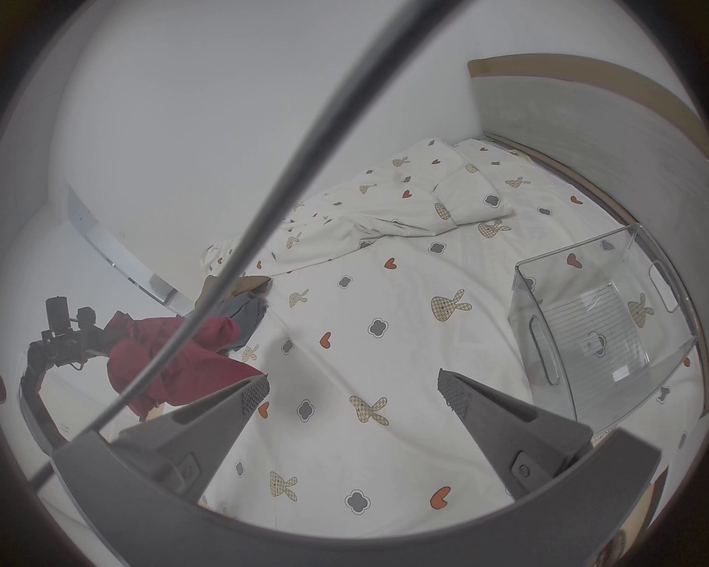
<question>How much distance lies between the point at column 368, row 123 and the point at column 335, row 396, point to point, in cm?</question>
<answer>111 centimeters</answer>
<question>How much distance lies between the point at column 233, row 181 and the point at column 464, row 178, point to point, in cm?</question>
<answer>119 centimeters</answer>
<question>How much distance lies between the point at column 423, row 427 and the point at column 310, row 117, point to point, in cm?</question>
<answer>120 centimeters</answer>
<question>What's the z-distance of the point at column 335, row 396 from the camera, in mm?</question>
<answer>370 millimeters</answer>
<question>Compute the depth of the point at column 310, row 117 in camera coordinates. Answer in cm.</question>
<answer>74 centimeters</answer>
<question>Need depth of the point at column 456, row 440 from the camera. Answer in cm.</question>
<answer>23 centimeters</answer>
